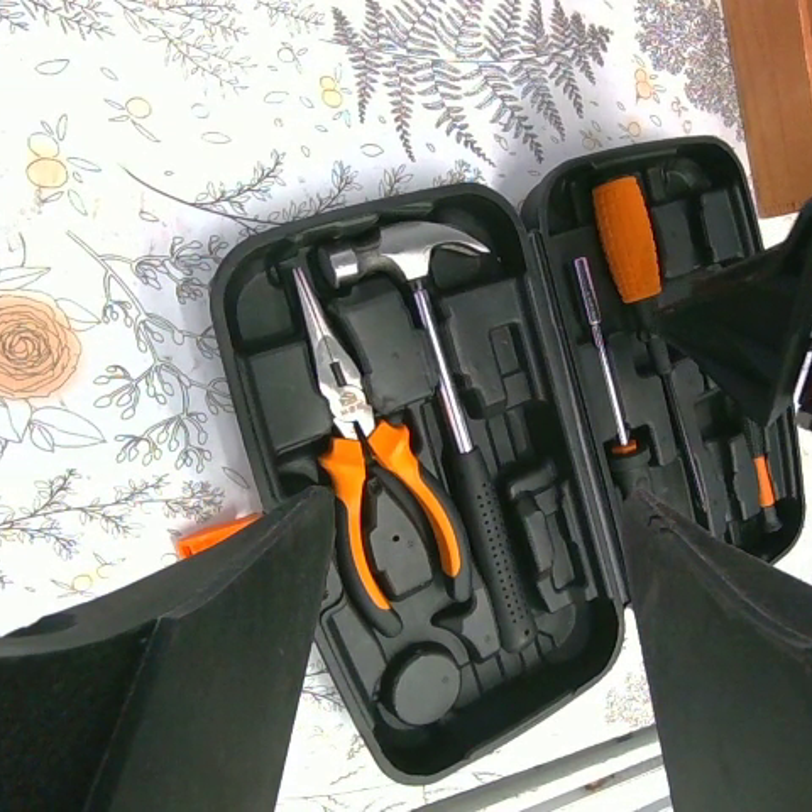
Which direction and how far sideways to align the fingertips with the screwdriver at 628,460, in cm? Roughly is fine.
Should be 7 centimeters right.
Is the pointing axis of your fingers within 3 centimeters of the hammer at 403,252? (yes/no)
No
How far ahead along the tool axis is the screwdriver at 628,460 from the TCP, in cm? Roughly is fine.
Something like 12 centimeters.
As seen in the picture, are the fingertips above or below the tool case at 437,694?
The fingertips appear above the tool case at 437,694 in the picture.
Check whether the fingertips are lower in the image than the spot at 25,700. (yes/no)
No.
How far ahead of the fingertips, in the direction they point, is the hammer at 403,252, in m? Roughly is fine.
Something like 0.15 meters.
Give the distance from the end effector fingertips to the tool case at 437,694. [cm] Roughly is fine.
19 centimeters, roughly.
